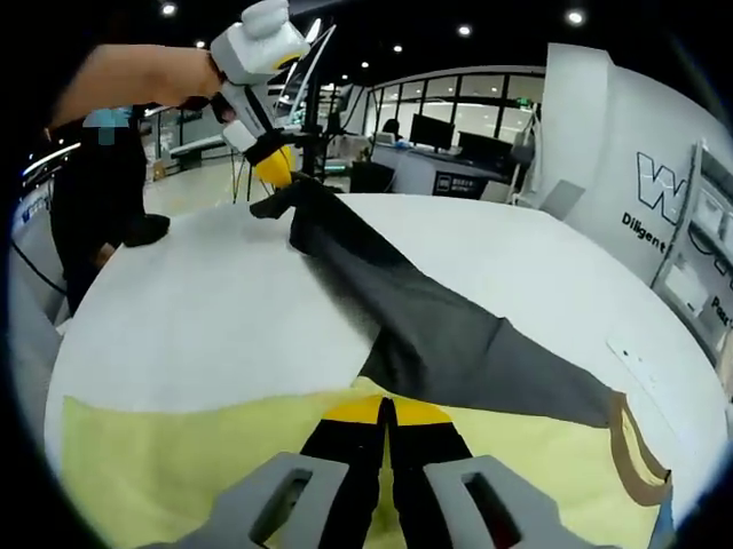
the point at 548,237 observed depth (cm): 44
the point at 448,302 observed depth (cm): 19
the point at 456,281 camera depth (cm): 23
